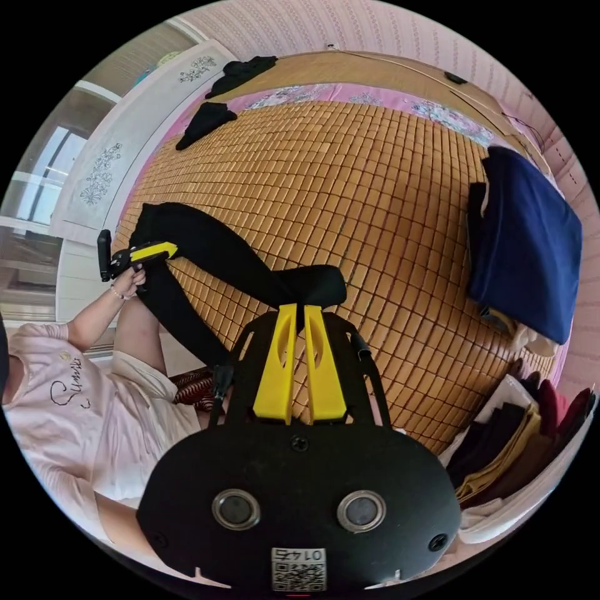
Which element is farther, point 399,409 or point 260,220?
point 260,220

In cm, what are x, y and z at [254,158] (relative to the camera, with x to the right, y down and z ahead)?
(-12.1, -39.7, 36.3)

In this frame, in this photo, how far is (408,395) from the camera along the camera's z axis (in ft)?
0.811

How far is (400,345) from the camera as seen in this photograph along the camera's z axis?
10.08 inches

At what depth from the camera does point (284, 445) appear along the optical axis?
43 mm

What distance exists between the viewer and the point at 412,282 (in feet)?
0.827

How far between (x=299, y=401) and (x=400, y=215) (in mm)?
394

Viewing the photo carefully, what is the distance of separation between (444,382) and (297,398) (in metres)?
0.274

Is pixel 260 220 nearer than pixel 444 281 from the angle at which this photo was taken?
No

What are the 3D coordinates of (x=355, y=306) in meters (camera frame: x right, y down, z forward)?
(0.092, 0.000, 0.281)

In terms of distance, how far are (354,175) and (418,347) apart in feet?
1.124

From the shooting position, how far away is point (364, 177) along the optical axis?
280 mm

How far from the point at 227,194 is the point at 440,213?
491mm

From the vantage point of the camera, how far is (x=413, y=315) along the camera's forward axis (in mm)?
250

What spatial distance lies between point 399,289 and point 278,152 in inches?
16.91

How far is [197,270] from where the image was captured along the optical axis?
391 millimetres

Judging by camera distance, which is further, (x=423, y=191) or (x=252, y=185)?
(x=252, y=185)

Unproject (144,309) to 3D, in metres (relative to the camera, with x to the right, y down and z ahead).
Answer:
(-0.581, 0.013, 0.502)

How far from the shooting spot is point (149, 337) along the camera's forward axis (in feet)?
1.553

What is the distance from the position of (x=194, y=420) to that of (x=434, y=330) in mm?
562

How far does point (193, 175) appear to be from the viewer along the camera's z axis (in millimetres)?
434
